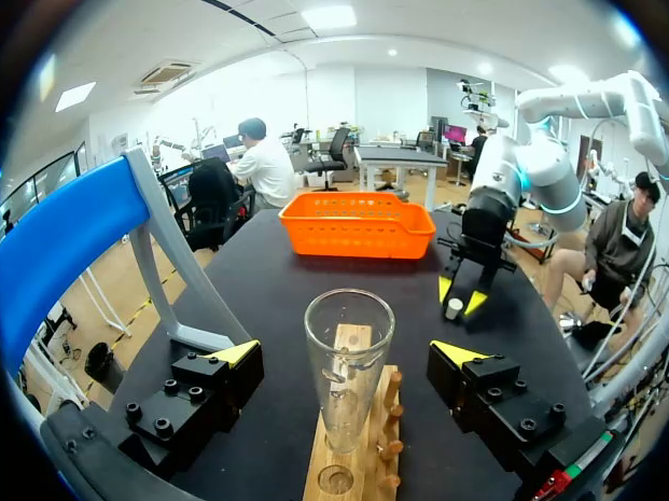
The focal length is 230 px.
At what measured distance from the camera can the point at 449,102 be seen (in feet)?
12.755

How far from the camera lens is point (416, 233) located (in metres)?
0.386

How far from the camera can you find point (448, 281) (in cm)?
32.0

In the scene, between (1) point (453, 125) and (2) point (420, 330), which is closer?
(2) point (420, 330)

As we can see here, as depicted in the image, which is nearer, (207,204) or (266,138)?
(207,204)

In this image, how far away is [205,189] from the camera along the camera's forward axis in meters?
1.132

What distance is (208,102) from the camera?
4535mm

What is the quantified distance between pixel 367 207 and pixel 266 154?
1.330 meters

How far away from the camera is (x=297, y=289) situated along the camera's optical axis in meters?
0.377

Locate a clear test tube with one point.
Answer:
(350,367)

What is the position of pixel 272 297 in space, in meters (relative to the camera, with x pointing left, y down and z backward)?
(0.103, 0.077, -0.361)

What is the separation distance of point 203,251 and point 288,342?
7.337 feet

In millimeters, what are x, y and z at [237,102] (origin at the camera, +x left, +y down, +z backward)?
(2441, -3698, -4461)

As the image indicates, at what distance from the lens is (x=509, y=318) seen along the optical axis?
0.275 metres

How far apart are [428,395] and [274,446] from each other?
175mm

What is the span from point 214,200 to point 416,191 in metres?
2.926

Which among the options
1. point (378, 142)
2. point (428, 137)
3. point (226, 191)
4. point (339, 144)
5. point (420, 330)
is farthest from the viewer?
point (428, 137)

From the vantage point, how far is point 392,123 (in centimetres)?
436.7
